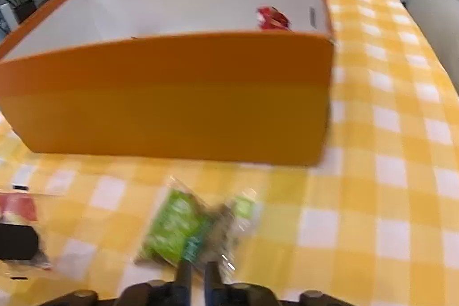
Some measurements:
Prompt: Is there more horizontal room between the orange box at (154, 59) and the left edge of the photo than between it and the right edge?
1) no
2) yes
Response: 1

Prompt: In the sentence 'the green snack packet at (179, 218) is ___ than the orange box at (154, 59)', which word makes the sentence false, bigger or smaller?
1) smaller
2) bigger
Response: 2

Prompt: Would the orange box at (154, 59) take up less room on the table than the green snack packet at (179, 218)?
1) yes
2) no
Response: 2

